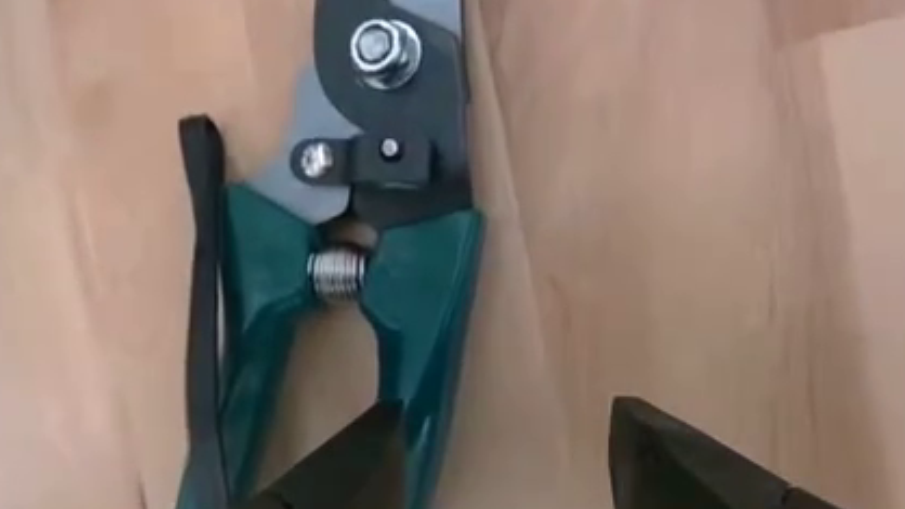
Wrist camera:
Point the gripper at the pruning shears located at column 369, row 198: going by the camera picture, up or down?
Nudge it up.

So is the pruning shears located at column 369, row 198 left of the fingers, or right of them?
That's left.

